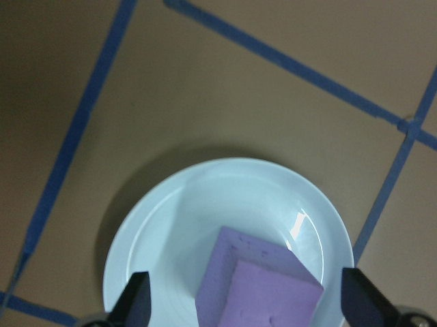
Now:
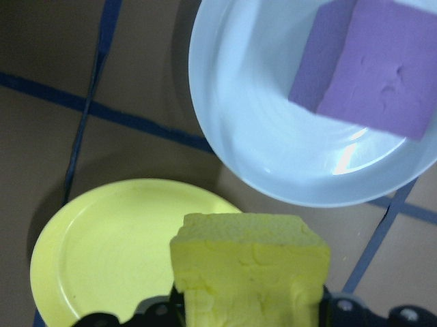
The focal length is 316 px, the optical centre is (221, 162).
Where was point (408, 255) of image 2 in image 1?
out of view
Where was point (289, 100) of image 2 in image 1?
[196, 301]
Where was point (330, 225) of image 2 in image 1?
out of view
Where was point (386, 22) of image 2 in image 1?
[258, 285]
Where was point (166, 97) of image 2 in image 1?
[84, 293]
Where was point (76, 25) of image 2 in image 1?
[4, 230]
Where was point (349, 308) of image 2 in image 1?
on the gripper
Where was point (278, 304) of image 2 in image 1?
out of view
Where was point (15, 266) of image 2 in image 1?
out of view
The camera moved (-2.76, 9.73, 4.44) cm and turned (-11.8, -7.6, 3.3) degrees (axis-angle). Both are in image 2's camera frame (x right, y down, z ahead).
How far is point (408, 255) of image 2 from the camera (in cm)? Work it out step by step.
Same point in image 1: out of view, so can't triangulate
Depth ~ 26.6 cm
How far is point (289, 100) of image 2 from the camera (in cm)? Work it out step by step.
Same point in image 1: (196, 301)
Lens distortion: small
Without the rotation = (196, 301) rotated by (11.8, 7.6, -3.3) degrees = (244, 229)
Shift in y = 229 - 100 = 129 px
Pixels from centre = 229 - 162 = 67 px
Depth = (focal length * move down - pixels from centre * move ahead) / shift = (316 * 9.73 - 67 * 4.44) / 129 = (3074.68 - 297.48) / 129 = 2777.2 / 129 = 21.5 cm
